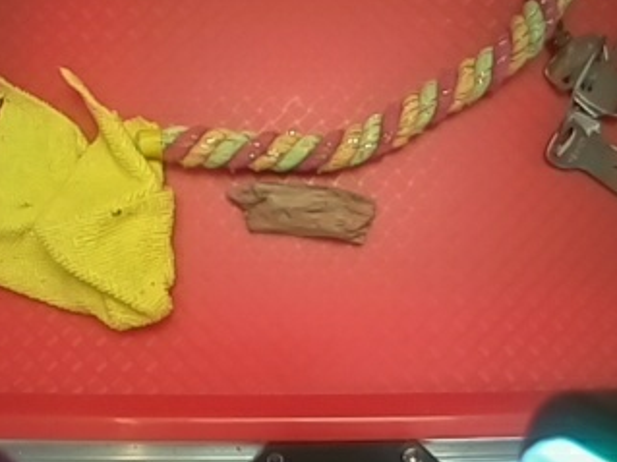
Q: Please tell me how long the brown wood chip is. Answer in centimeters. Answer in JSON.
A: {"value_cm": 6.6}
Q: Give me the width of the brown wood chip, please. Answer in centimeters. Answer in JSON.
A: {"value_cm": 2.3}
Q: Can you tell how far the crumpled yellow cloth is from the camera? Answer in centimeters. Answer in JSON.
A: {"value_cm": 28.3}
Q: Can you tell how far the brown wood chip is from the camera? Answer in centimeters. Answer in JSON.
A: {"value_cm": 28.6}
